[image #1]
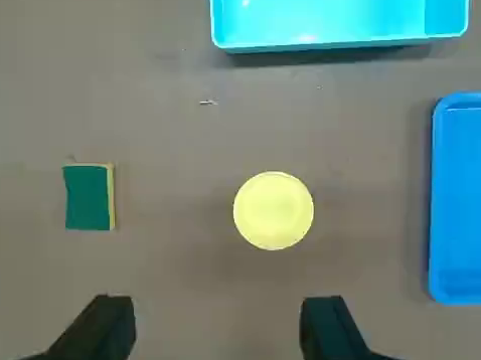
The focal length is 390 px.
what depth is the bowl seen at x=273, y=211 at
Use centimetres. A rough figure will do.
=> 60 centimetres
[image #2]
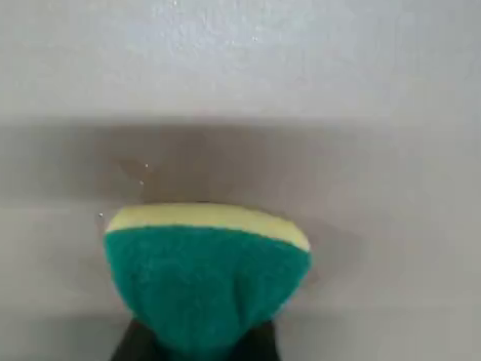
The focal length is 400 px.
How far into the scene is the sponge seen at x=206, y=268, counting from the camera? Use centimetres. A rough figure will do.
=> 12 centimetres
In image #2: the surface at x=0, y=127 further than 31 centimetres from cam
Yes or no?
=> no
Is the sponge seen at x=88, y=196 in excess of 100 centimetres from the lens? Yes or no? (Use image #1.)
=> no
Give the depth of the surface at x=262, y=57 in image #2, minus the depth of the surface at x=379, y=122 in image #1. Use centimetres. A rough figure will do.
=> -46 centimetres
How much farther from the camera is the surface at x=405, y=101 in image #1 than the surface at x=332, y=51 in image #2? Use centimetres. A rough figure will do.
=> 45 centimetres
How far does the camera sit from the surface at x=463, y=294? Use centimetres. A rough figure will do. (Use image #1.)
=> 61 centimetres
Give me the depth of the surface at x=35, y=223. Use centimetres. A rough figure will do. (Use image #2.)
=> 15 centimetres
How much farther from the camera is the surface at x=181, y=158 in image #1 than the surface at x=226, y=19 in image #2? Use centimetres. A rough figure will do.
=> 47 centimetres
